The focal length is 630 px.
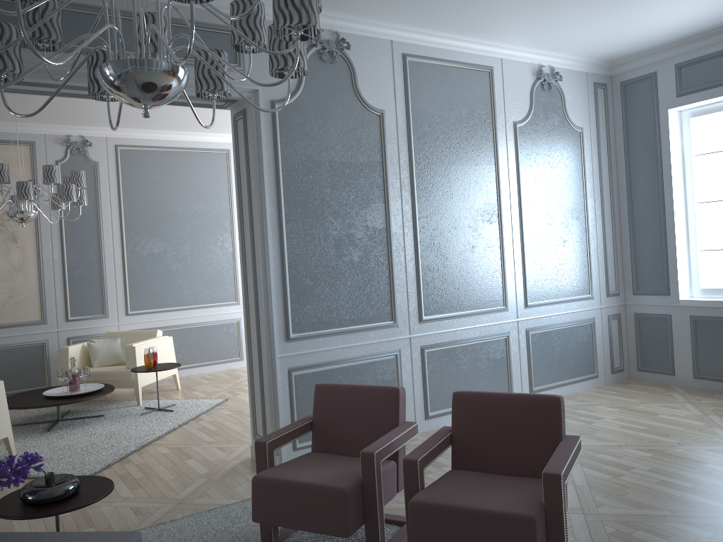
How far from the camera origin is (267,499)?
8.17ft

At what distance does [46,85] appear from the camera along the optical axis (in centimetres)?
315

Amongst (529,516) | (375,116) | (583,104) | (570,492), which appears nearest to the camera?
(529,516)

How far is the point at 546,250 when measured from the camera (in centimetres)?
497

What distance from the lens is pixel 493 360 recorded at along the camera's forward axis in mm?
4625

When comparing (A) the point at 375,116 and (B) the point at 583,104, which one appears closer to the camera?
(A) the point at 375,116

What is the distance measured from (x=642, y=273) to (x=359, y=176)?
2.82 meters

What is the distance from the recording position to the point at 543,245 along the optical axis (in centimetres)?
495

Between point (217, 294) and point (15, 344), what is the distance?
6.92ft

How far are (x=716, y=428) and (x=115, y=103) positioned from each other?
5391 millimetres

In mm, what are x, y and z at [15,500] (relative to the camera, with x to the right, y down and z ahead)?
(-1292, 896, 2336)

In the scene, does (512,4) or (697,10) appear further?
(697,10)

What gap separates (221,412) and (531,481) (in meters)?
3.40

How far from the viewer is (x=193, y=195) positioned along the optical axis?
7.16m

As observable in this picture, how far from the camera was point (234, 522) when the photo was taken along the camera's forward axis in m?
2.93

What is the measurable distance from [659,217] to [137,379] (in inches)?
186

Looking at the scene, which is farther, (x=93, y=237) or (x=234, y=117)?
(x=93, y=237)

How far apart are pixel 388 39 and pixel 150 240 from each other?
12.7ft

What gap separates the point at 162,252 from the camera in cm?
694

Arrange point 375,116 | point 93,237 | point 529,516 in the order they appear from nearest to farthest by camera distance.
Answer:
point 529,516, point 375,116, point 93,237

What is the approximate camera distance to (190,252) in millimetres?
7113

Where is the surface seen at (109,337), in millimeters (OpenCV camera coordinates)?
(-2542, 782, 6306)

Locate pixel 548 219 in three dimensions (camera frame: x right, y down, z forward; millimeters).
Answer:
(1490, -327, 4995)
